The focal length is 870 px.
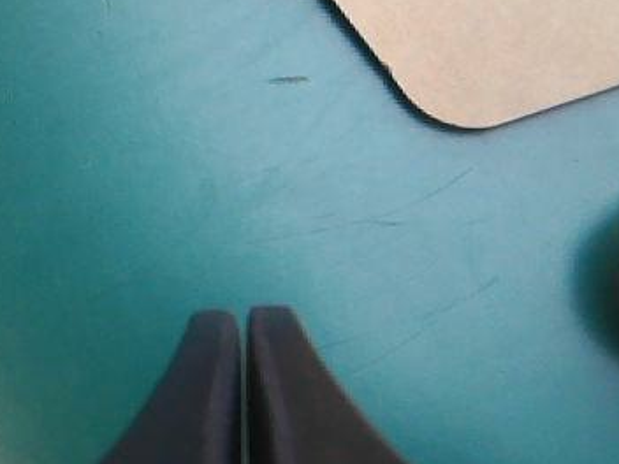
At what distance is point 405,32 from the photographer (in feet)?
0.677

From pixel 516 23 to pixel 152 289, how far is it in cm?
10.6

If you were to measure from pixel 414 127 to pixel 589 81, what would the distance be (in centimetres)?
4.2

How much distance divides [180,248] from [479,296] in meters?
0.068

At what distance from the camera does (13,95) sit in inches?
7.84

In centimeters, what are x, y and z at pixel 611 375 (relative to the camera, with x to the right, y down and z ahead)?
(6.5, 3.1, 20.2)

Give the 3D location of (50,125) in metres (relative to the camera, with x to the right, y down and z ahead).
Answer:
(-0.061, -0.025, 0.199)

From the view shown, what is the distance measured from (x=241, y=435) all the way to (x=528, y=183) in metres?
0.122

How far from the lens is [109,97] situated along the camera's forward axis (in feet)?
0.658

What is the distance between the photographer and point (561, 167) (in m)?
0.206

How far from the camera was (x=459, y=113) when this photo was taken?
205mm

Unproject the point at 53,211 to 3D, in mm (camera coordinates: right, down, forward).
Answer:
(-59, -4, 198)

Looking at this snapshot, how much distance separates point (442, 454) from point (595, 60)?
0.317 feet

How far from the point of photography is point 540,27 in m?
0.208

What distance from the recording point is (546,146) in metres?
0.206

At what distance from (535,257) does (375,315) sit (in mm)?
38

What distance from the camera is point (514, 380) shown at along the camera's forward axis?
0.659 feet

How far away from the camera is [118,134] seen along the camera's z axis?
0.200m
